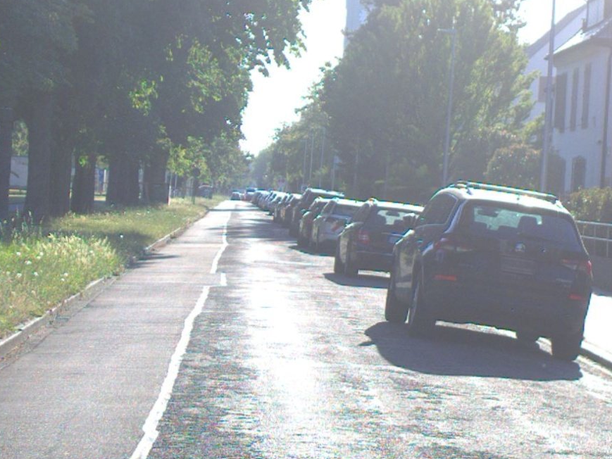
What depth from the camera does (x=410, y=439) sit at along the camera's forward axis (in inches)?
618

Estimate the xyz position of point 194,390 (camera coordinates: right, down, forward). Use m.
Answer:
(-0.87, 1.26, 18.97)

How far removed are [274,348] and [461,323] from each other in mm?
2507

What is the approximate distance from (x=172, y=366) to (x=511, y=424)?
5007mm

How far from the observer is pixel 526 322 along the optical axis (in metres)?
24.9

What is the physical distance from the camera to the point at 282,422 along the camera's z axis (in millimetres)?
16760

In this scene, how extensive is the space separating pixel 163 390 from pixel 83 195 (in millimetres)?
53141

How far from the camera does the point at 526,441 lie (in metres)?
16.0

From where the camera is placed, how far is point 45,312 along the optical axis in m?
26.9

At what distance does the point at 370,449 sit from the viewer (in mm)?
14978

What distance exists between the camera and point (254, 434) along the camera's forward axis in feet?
51.7

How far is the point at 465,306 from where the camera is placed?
24.8 m

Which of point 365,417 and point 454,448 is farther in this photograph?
point 365,417

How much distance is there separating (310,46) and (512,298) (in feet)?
150

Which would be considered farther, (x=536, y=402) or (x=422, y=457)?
(x=536, y=402)

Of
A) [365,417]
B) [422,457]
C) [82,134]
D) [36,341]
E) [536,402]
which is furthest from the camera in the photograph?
[82,134]

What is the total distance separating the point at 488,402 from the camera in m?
19.0

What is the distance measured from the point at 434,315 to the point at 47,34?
17.4 meters

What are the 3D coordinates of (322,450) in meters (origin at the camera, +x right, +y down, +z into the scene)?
(0.10, 1.35, 14.93)

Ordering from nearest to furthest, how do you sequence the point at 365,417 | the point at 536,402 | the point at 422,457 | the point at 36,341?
the point at 422,457
the point at 365,417
the point at 536,402
the point at 36,341

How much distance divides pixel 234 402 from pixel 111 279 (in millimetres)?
18232

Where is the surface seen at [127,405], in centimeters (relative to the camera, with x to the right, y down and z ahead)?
(-131, 128, 1772)
